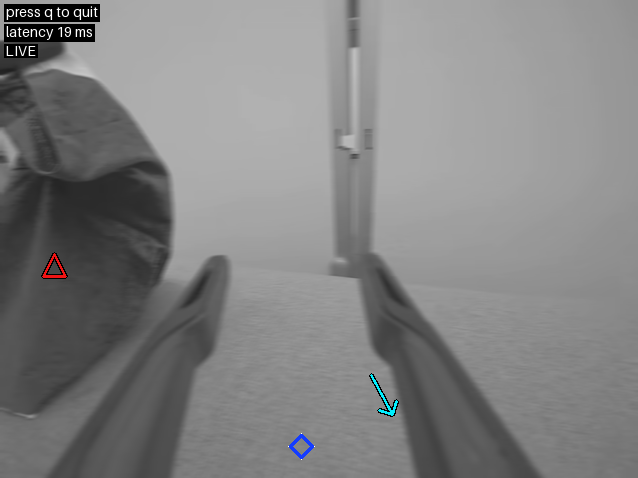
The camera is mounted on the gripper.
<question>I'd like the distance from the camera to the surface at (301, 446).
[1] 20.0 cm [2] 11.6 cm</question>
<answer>1</answer>
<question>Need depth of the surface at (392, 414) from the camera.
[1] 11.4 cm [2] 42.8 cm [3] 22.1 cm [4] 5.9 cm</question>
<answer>3</answer>
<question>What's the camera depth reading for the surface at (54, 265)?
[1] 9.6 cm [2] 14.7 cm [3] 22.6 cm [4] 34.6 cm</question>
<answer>3</answer>
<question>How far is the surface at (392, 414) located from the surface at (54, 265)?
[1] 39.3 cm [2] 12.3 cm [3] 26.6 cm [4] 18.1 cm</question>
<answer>3</answer>
